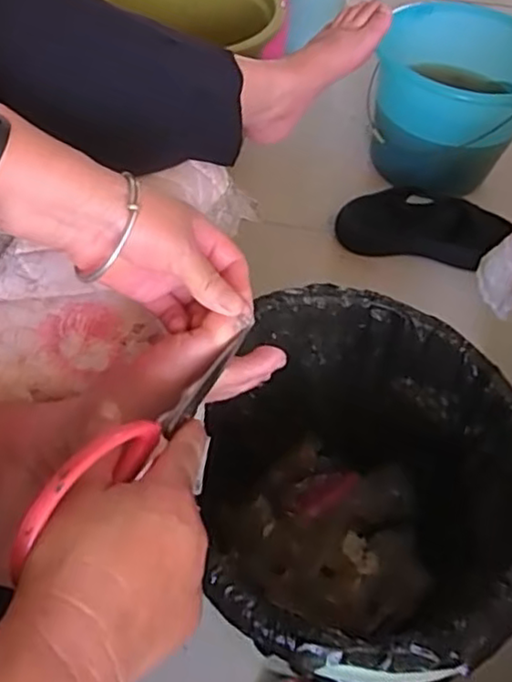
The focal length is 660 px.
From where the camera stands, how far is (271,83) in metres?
0.716

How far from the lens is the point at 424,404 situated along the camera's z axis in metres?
0.631

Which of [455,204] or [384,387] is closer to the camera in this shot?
[384,387]

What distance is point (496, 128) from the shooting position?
90.5 cm

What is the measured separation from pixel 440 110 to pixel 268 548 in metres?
0.626

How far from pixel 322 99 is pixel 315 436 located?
2.133 ft

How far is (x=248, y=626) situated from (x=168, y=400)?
0.151m

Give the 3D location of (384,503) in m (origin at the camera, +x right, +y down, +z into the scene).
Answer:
(0.119, 0.145, 0.685)

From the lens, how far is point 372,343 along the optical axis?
24.26 inches

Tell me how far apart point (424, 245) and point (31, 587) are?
32.24 inches

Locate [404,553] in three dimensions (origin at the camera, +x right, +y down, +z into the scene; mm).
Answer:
(133, 186, 675)

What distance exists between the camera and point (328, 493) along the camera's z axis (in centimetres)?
71.9

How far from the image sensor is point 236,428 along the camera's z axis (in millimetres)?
635

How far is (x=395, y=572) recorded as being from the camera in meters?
0.666

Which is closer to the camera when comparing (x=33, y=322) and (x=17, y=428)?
(x=17, y=428)

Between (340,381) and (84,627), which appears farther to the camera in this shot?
(340,381)

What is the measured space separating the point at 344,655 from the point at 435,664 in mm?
53

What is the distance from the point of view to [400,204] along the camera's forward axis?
3.270ft

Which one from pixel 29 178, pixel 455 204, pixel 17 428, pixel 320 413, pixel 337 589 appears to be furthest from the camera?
pixel 455 204

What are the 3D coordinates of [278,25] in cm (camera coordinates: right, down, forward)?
(3.4, -45.5, 88.7)

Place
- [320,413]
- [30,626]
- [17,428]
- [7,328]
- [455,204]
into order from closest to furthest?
[30,626] → [17,428] → [7,328] → [320,413] → [455,204]

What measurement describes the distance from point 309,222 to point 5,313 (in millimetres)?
664

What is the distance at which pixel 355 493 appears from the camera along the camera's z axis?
703 millimetres
